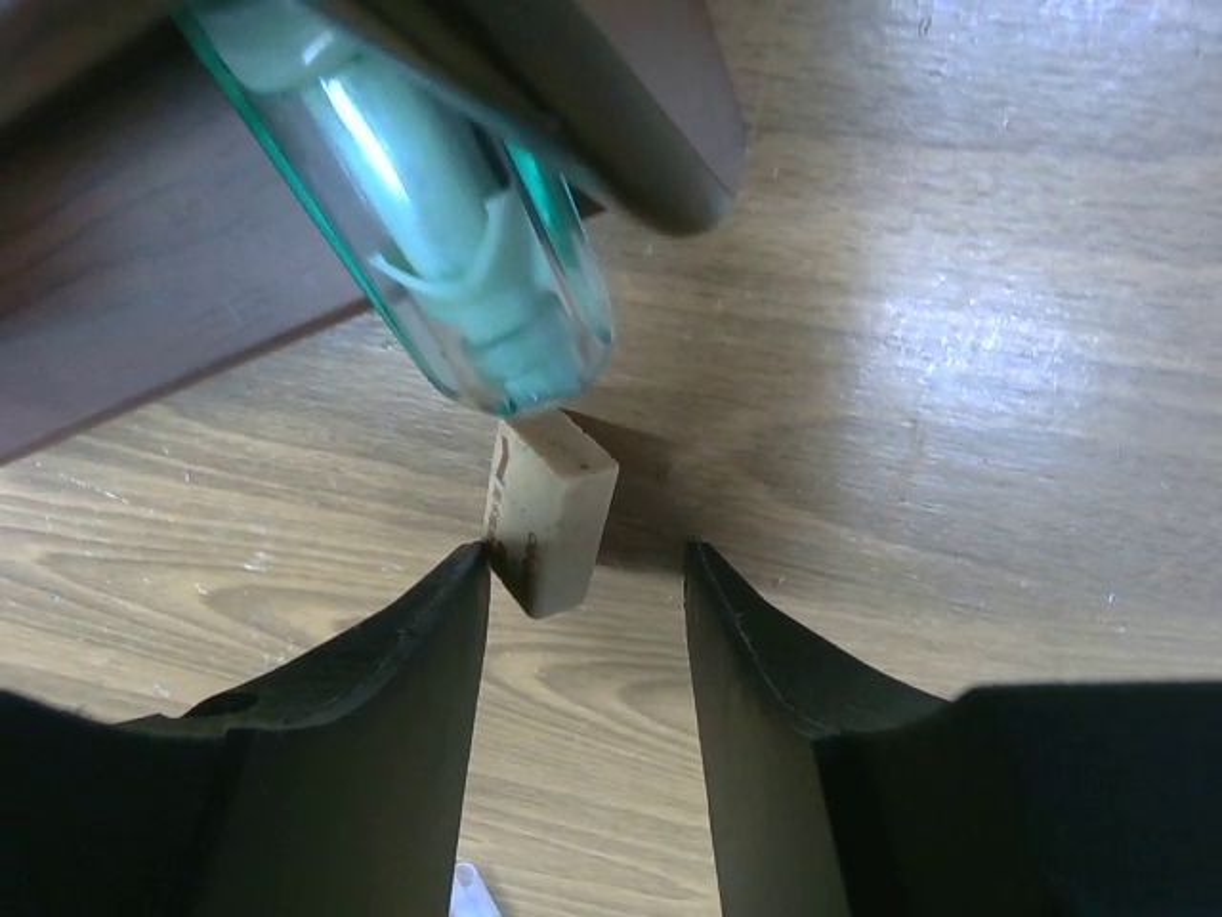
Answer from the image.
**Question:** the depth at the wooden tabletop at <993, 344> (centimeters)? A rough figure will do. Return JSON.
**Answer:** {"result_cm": 12}

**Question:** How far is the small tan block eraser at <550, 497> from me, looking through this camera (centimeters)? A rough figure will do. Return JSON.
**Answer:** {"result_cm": 13}

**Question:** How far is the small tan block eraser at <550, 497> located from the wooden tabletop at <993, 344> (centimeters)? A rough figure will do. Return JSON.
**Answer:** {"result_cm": 8}

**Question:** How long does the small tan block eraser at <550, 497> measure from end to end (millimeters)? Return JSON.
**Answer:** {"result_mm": 37}

